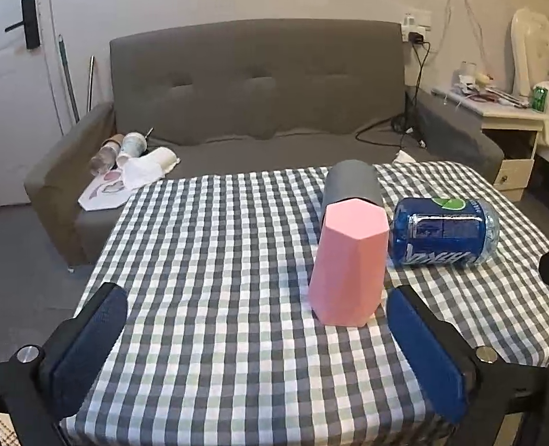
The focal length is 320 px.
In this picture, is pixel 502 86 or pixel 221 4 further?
pixel 502 86

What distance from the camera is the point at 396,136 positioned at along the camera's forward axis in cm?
115.2

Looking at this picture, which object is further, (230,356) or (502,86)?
(502,86)

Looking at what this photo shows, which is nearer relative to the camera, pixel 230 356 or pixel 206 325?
pixel 230 356

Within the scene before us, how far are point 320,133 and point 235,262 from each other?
95.8 centimetres

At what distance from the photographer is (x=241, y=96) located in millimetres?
1111

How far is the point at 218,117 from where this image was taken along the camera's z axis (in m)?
1.134

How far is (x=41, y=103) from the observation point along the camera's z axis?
3.680ft

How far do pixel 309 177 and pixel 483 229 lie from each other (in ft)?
0.890

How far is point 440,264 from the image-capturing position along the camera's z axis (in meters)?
0.318

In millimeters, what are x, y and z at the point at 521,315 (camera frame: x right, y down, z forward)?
(253, 100, 248)

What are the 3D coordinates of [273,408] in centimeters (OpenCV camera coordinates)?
(0.1, 13.5, 20.7)

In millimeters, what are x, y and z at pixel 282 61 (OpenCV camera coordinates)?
(36, -589, 1072)

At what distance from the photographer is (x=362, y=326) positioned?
0.267 m

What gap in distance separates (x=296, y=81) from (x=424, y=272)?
0.980 metres

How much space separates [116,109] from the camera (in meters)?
1.087

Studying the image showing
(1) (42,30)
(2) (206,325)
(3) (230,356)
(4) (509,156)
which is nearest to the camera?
(3) (230,356)

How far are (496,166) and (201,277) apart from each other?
0.901 m

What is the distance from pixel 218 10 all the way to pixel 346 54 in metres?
0.524

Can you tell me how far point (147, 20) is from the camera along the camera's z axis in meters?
1.006

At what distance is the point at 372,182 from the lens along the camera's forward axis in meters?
0.345

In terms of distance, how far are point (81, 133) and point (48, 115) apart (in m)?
0.511

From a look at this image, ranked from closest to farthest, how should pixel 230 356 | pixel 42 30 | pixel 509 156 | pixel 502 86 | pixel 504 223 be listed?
pixel 230 356 → pixel 504 223 → pixel 42 30 → pixel 509 156 → pixel 502 86
